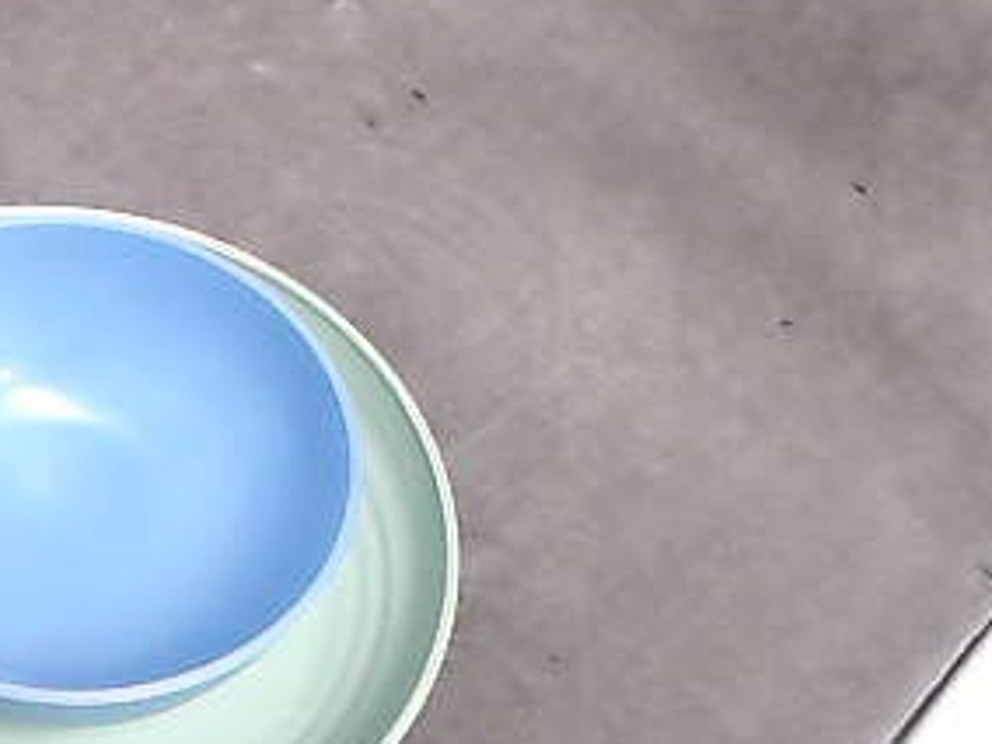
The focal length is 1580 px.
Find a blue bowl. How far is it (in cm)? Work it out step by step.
Position in the image: (61, 455)
Edge pixels: (59, 214), (59, 703)
Apparent span = 703 - 214 = 489 px
True span ~ 12.7 cm
Distance = focal length * true span / apparent span = 1580 * 12.7 / 489 = 41.0 cm
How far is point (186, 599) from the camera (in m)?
0.406
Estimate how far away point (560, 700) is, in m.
0.433
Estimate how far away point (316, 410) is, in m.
0.418
